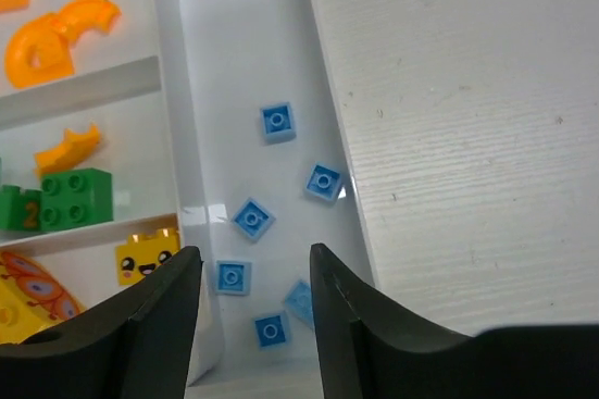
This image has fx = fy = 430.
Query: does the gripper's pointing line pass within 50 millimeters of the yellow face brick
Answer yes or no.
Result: No.
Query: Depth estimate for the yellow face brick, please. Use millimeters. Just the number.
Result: 197
